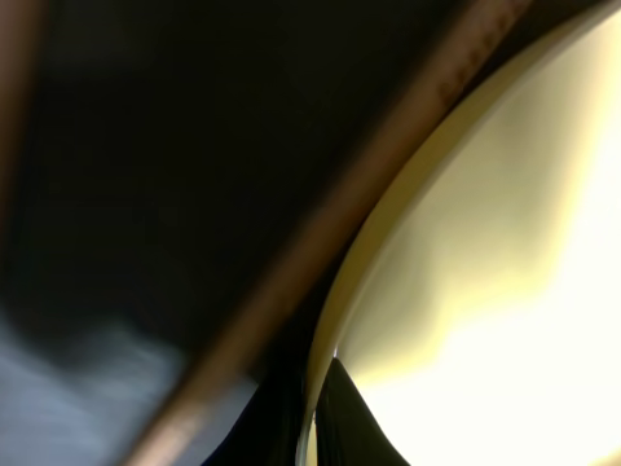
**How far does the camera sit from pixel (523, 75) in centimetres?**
Approx. 7.7 cm

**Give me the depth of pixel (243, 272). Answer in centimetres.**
Approx. 8.0 cm

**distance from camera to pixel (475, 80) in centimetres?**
Approx. 7.6 cm

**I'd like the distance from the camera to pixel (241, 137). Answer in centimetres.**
Approx. 6.9 cm

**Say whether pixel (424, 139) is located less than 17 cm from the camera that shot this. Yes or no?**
Yes

